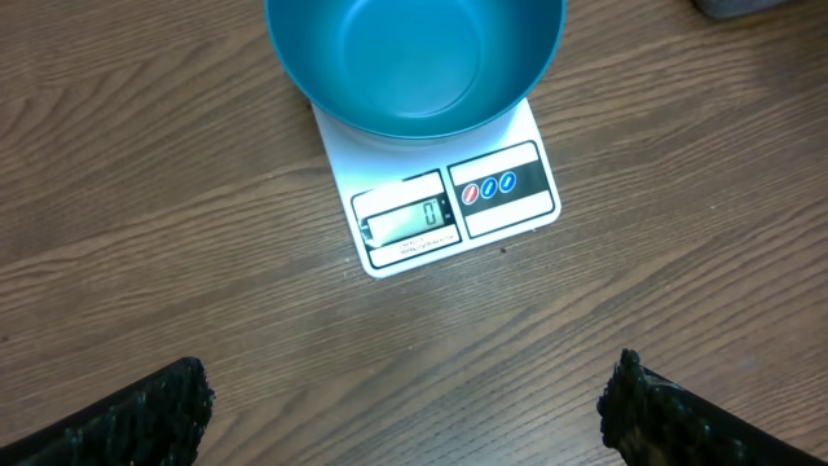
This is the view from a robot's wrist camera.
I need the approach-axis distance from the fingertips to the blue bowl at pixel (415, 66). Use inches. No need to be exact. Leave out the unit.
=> 10
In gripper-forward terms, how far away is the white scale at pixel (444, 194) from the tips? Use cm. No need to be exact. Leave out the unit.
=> 21
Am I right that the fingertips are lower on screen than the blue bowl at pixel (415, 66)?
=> yes
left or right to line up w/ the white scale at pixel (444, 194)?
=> right
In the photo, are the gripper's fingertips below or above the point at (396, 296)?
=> below
